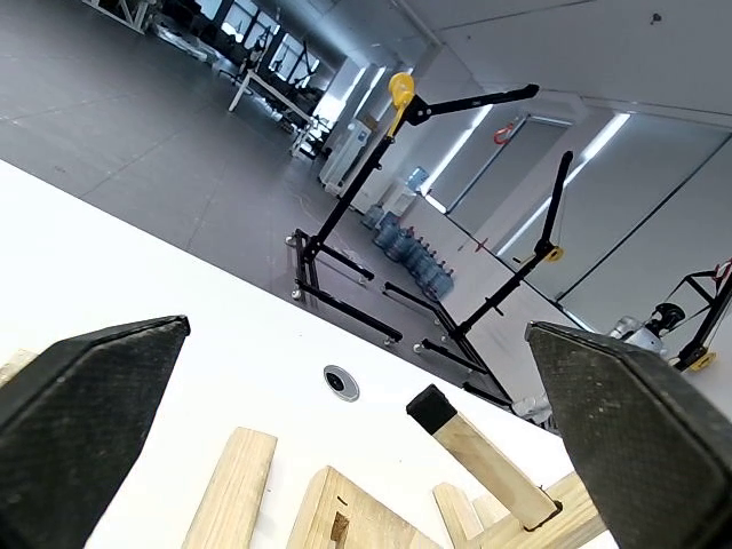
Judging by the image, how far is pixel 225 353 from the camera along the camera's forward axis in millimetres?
357

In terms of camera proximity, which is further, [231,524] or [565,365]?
[231,524]

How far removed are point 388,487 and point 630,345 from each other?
343mm

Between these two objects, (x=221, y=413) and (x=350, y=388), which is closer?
(x=221, y=413)

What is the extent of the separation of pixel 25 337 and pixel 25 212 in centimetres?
16.3

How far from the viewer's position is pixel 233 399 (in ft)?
1.044

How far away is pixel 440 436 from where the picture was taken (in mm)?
239

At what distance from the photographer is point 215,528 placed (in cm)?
21.0

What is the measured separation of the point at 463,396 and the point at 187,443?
0.526 metres

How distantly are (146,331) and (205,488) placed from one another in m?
0.215

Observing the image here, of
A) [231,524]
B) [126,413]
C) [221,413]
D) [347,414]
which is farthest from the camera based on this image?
[347,414]

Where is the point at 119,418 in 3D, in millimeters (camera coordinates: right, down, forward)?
(-50, 24, 71)

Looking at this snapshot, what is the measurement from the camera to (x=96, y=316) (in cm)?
29.6

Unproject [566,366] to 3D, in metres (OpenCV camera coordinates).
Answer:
(0.046, 0.015, 0.080)

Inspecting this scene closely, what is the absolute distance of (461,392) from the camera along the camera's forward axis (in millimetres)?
675

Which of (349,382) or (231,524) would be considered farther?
(349,382)

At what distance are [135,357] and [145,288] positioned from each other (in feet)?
1.083

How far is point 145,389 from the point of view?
0.080 m

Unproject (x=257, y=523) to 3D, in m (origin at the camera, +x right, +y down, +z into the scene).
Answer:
(-0.077, 0.159, 0.248)

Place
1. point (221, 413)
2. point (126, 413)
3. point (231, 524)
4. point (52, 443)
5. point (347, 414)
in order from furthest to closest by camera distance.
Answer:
point (347, 414)
point (221, 413)
point (231, 524)
point (126, 413)
point (52, 443)

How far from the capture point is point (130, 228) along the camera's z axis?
0.412m

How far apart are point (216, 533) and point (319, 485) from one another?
0.084m

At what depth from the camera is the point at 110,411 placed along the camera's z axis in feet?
0.223
